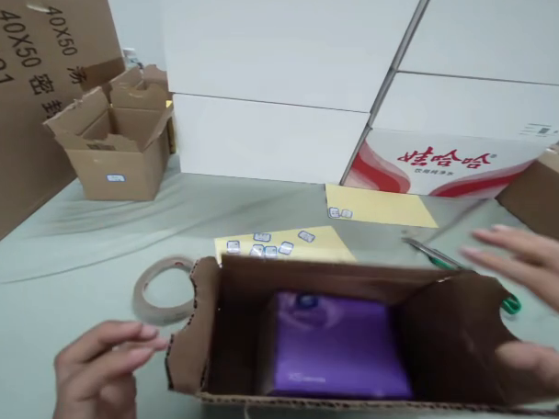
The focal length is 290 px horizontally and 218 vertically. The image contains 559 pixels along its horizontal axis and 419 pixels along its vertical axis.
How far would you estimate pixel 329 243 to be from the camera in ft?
1.62

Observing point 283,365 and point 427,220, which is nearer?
point 283,365

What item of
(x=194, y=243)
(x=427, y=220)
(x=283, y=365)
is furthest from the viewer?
(x=427, y=220)

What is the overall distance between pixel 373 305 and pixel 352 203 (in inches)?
12.10

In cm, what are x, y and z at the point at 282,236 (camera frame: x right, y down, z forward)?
(0.3, 5.6, 49.8)

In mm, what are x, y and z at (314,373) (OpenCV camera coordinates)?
(29, 177, 274)

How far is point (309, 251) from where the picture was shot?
474 mm

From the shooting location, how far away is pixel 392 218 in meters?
0.58

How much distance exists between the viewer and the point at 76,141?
0.39 metres

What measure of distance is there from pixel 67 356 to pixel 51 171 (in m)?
0.46

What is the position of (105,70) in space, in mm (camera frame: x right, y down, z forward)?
(-365, -382, 542)

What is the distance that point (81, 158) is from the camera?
0.42 m

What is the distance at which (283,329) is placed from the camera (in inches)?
11.32

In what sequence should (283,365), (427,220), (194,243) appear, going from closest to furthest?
(283,365) → (194,243) → (427,220)

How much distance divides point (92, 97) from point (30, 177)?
20.3cm

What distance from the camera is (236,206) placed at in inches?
21.10

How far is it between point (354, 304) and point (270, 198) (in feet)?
1.01

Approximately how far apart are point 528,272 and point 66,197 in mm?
612

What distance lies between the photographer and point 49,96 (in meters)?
0.43

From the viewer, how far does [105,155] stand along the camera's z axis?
428 millimetres

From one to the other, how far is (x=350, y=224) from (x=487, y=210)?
0.32m

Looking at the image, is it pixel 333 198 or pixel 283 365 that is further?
pixel 333 198
